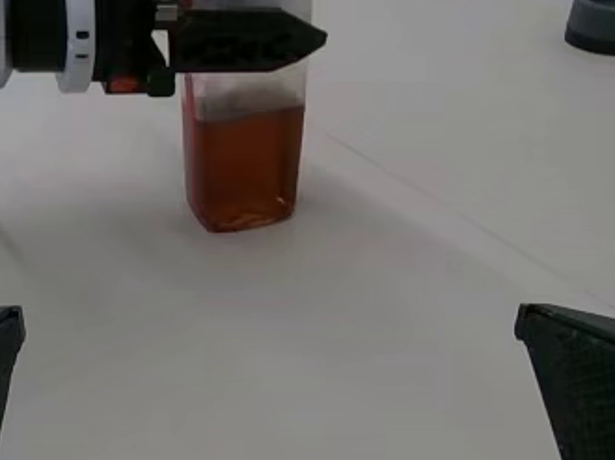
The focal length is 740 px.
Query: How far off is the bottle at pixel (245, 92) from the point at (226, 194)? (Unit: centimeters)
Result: They're about 5.7 cm apart.
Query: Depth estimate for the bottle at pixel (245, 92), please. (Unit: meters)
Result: 0.340 m from the camera.
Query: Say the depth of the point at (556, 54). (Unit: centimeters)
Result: Maybe 61.7 cm.
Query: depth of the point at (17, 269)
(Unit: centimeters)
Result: Roughly 35.0 cm from the viewpoint.
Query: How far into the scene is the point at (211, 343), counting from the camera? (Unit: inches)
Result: Maybe 12.4 in.
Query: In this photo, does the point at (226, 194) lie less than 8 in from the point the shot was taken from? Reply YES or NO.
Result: NO.
